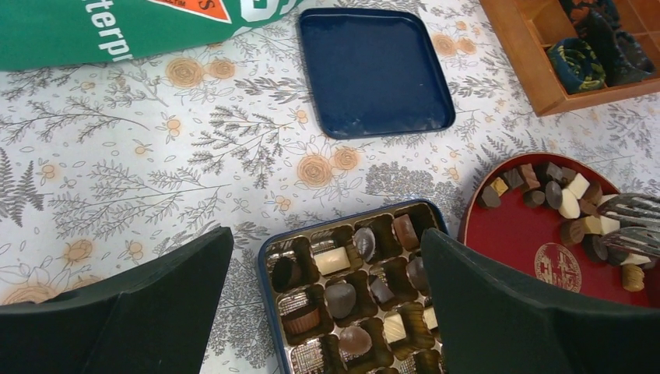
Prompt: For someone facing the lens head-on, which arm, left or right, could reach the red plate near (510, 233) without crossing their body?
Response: Left

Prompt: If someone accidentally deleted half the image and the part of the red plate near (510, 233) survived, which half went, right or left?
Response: Left

